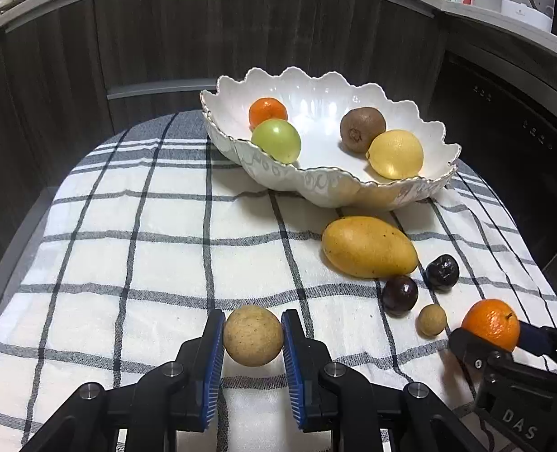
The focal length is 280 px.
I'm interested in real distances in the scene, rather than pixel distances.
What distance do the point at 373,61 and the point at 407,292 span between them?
2.459 feet

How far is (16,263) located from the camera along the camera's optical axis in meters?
0.64

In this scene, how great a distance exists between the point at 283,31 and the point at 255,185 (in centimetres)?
58.6

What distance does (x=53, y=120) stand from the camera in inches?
25.26

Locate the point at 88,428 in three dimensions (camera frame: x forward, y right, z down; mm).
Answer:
(40, -43, 47)

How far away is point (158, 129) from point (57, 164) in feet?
2.52

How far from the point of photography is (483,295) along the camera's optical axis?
0.20 meters

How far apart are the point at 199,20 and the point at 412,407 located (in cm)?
79.8

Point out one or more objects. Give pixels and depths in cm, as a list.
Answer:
- bowl (329,191): 19.3 cm
- tan round fruit (253,336): 9.7 cm

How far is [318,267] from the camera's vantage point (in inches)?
7.92

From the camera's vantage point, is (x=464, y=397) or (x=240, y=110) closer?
(x=464, y=397)

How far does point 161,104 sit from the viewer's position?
0.70 m

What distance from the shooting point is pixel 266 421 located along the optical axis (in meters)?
0.12

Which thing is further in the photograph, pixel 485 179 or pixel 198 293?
pixel 485 179

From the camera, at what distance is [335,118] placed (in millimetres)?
371

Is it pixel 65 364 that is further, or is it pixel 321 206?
pixel 321 206

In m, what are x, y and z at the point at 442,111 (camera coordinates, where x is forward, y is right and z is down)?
(0.681, 0.495, -0.347)

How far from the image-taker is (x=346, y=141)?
307 mm
